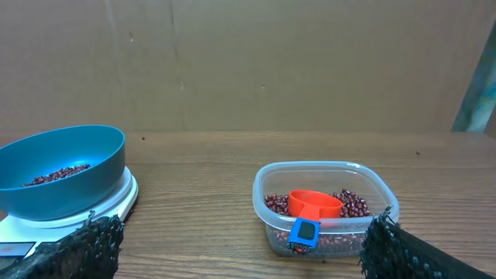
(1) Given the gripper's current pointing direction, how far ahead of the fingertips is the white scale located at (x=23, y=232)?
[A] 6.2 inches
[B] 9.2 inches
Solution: A
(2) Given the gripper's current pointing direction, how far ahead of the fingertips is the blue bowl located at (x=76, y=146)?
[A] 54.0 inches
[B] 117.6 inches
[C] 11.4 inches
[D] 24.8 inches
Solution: C
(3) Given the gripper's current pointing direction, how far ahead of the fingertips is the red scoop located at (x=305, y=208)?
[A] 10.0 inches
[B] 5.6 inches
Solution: B
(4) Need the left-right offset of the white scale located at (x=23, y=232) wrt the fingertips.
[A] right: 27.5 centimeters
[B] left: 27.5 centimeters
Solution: B
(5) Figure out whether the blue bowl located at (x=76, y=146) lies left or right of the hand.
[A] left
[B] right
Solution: A
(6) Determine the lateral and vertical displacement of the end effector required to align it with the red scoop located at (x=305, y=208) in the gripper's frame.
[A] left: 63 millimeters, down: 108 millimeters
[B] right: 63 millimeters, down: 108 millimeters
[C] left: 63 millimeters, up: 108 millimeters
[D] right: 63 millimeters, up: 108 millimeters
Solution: B
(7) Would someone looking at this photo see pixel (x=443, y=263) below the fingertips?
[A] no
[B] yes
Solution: B
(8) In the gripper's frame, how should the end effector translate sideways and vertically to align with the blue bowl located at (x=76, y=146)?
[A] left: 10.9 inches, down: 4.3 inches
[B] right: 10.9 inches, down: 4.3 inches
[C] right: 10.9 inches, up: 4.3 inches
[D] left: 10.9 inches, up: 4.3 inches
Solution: A
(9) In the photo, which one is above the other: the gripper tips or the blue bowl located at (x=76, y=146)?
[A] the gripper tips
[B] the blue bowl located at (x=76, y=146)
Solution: B
